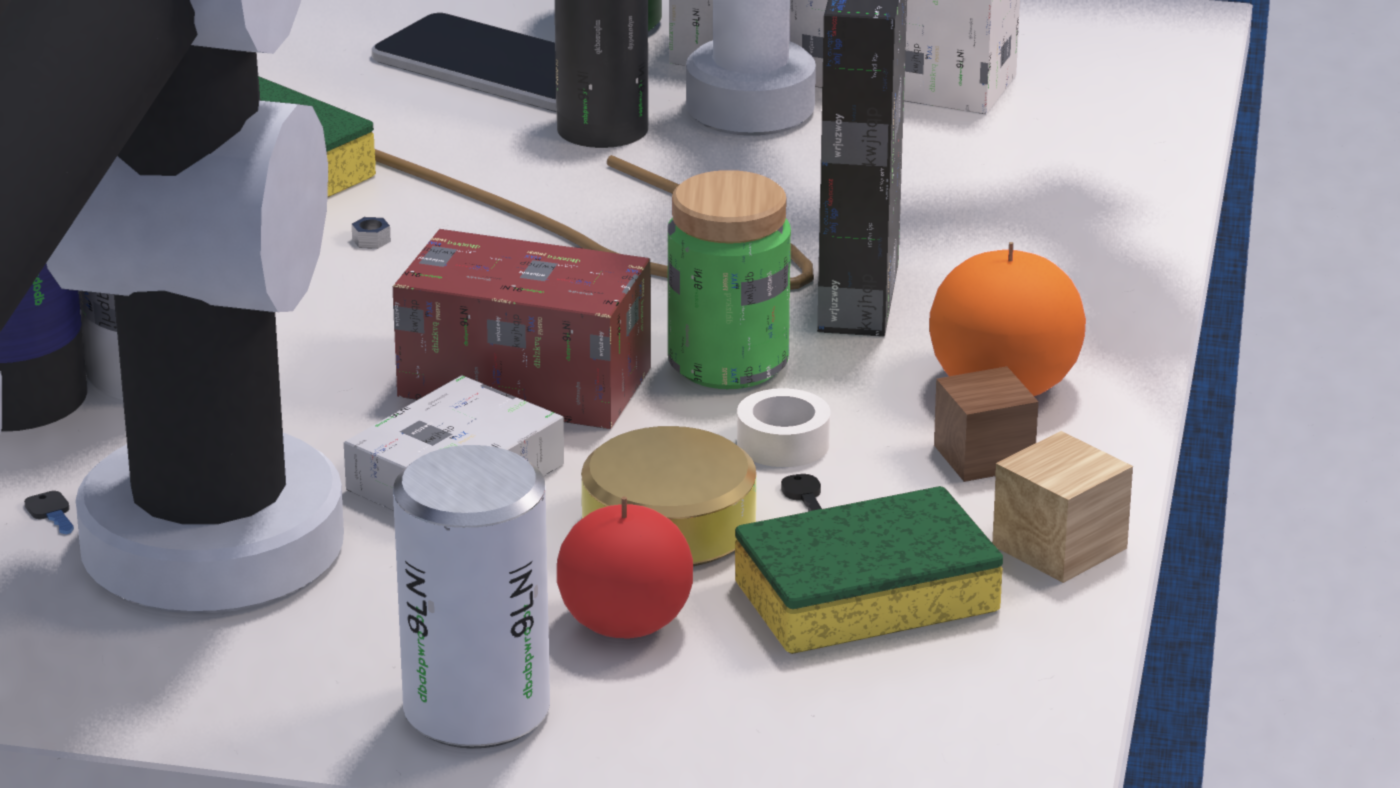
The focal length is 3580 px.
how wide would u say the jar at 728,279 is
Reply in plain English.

My estimate is 6 cm.

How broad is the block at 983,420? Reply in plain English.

It's about 6 cm across.

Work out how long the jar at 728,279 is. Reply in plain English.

It comes to about 11 cm.

